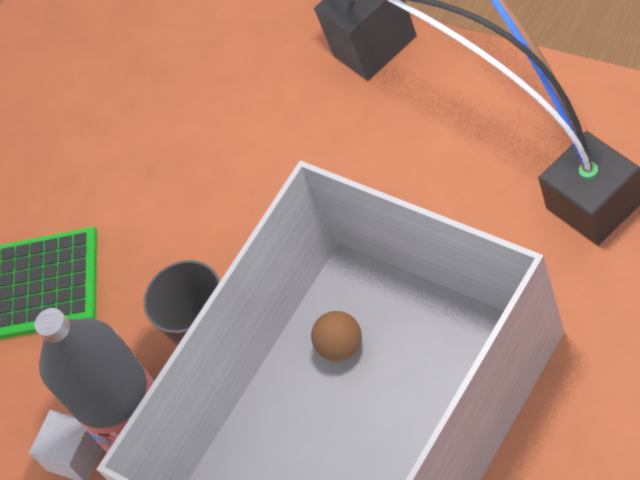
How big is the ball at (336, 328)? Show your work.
Real size ≈ 5.5 cm
Edges: (336, 311), (336, 361)
Size in the image = 361 - 311 = 50 px
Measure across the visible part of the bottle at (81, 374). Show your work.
Real size ≈ 8.5 cm
Edges: (57, 397), (120, 339)
Size in the image = sqrt((120 - 57)^2 + (397 - 339)^2) = 86 px
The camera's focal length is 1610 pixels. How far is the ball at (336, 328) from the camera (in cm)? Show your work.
Distance from the camera = focal length * real size / size in the image = 1610 * 5.5 / 50 = 177.1 cm
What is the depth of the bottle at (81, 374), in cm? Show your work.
Distance from the camera = focal length * real size / size in the image = 1610 * 8.5 / 86 = 159.1 cm
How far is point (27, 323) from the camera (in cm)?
193.3
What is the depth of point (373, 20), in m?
1.939
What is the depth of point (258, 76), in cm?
205.3
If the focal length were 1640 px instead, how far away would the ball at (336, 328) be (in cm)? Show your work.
Distance from the camera = focal length * real size / size in the image = 1640 * 5.5 / 50 = 180.4 cm
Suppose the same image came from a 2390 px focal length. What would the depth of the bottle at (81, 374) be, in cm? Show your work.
Distance from the camera = focal length * real size / size in the image = 2390 * 8.5 / 86 = 236.2 cm
